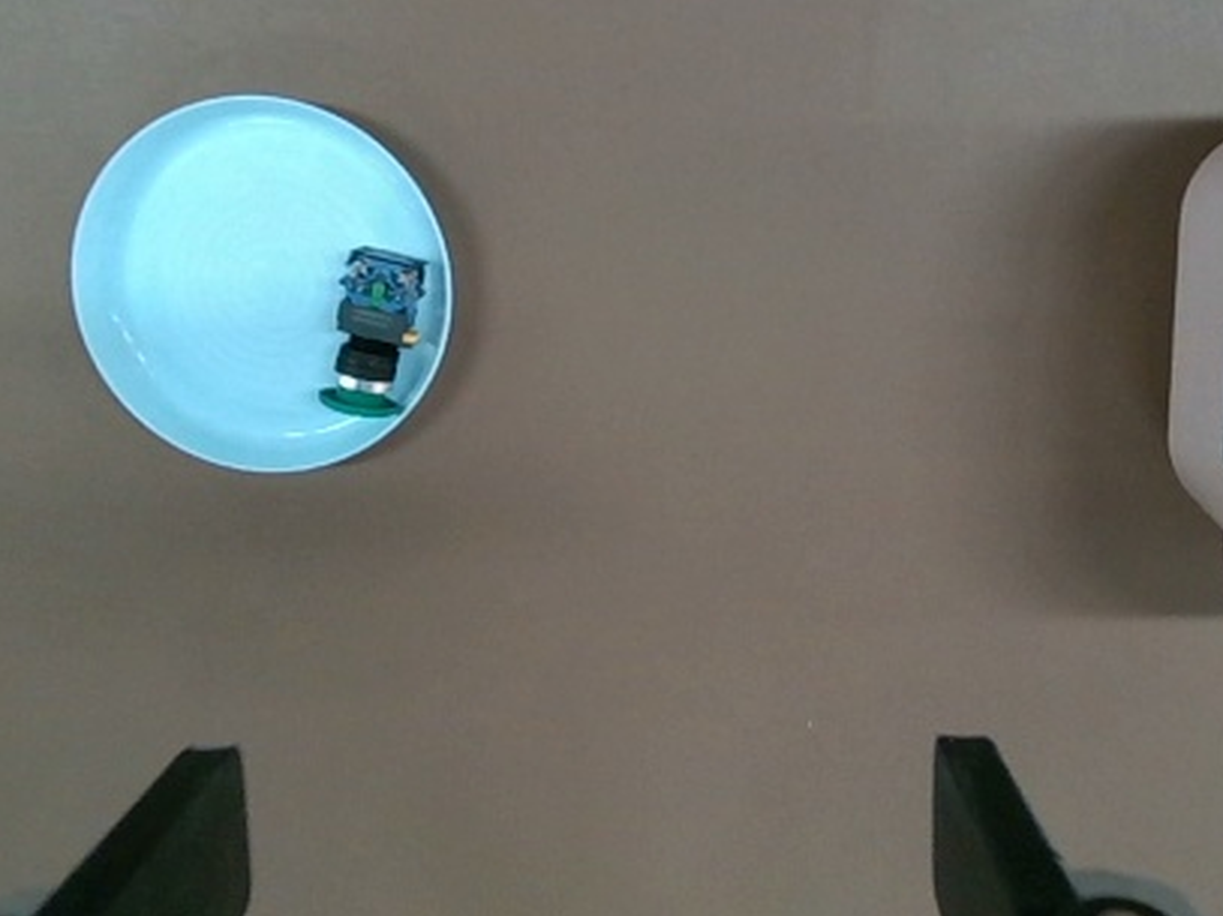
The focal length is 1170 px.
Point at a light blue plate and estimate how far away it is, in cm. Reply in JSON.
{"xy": [217, 232], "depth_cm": 56.8}
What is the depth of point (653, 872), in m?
0.64
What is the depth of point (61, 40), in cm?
55.3
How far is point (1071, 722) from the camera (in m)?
0.62
